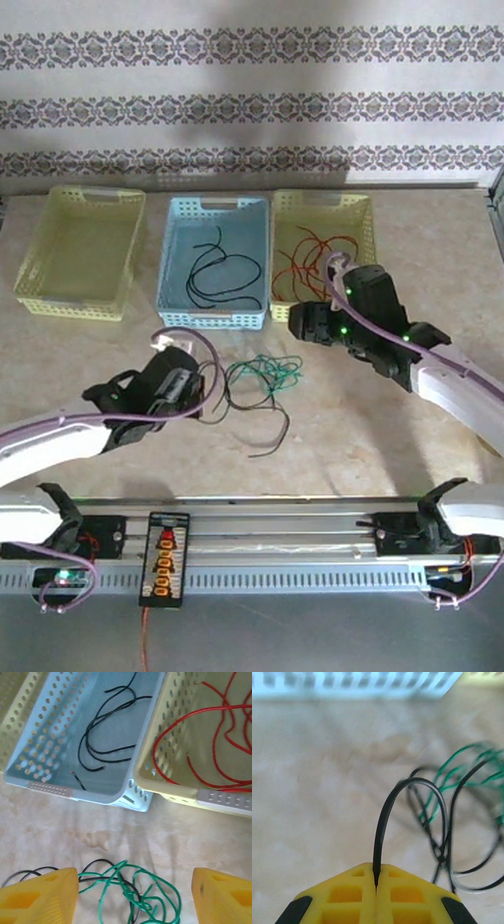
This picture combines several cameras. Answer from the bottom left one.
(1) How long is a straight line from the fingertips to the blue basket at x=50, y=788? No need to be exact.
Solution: The fingertips are 18 centimetres from the blue basket at x=50, y=788.
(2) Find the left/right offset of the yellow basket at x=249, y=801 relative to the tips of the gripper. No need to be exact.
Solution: From here, 8 centimetres right.
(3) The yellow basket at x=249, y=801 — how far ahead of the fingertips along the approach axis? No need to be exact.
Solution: Around 6 centimetres to go.
